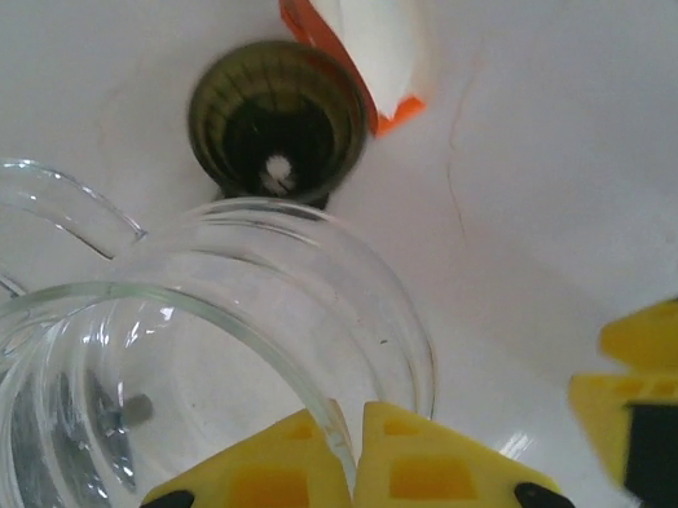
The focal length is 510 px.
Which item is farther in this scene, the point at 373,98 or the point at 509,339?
the point at 509,339

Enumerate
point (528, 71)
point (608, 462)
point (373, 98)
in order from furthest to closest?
1. point (528, 71)
2. point (373, 98)
3. point (608, 462)

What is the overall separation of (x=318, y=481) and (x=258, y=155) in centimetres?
31.8

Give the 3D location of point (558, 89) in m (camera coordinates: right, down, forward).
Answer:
(0.185, -0.138, 0.421)

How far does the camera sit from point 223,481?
0.066 m

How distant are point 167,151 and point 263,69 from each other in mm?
104

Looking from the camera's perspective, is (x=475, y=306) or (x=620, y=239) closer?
(x=475, y=306)

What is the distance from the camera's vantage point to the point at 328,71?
313 millimetres

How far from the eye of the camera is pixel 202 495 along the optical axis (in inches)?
2.47

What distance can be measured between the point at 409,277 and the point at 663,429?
0.220m

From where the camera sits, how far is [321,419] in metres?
0.085

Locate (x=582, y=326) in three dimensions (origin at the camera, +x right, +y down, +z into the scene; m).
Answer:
(0.186, 0.055, 0.385)

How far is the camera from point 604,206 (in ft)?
1.333

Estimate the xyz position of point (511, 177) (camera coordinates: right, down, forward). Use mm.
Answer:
(137, -61, 401)

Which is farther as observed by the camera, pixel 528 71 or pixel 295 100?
pixel 528 71

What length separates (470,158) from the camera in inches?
15.73

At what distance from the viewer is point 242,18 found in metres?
0.397

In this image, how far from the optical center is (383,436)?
0.079m

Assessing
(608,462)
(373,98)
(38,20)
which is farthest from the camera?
(38,20)

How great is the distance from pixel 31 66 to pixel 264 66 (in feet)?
0.616

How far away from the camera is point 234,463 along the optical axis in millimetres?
71

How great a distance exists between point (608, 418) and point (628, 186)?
11.48 inches

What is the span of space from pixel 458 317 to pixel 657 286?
0.169 m
